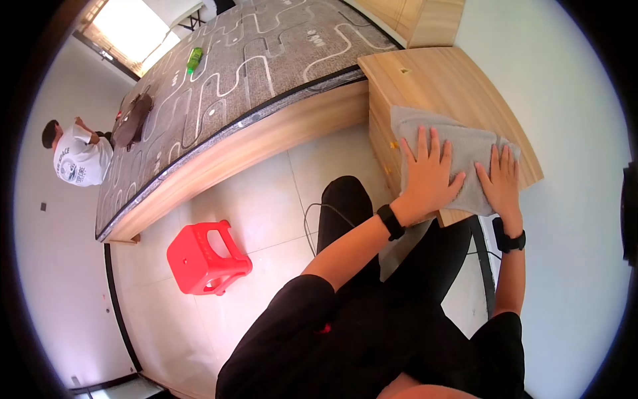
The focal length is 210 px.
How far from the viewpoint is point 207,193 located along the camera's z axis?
0.995m

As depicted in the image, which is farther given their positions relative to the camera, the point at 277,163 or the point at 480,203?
the point at 277,163

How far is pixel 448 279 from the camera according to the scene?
0.508 m

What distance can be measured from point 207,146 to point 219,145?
71mm

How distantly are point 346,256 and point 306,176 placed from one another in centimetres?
64.9

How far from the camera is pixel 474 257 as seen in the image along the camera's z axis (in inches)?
27.32

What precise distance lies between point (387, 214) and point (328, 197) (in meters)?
0.282

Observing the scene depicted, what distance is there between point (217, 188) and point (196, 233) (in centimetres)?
35.8

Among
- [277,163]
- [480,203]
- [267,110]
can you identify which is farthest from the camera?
[277,163]

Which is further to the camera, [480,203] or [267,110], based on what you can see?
[267,110]

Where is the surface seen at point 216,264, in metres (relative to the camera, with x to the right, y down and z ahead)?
(-0.455, 0.208, 0.742)

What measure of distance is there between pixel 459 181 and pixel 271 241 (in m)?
0.785

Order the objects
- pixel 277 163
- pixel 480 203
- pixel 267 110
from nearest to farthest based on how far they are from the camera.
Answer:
pixel 480 203
pixel 267 110
pixel 277 163

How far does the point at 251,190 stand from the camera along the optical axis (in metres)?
0.950

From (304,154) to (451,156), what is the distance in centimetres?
71.5

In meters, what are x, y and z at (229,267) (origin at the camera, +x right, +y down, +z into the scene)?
(-0.431, 0.236, 0.820)

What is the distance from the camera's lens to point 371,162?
95.6 cm

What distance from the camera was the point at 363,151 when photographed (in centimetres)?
94.5

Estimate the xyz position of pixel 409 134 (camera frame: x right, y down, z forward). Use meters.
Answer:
(0.160, -0.154, 0.347)

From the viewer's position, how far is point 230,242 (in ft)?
2.807

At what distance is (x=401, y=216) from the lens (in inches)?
12.35

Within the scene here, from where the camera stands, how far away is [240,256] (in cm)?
85.3
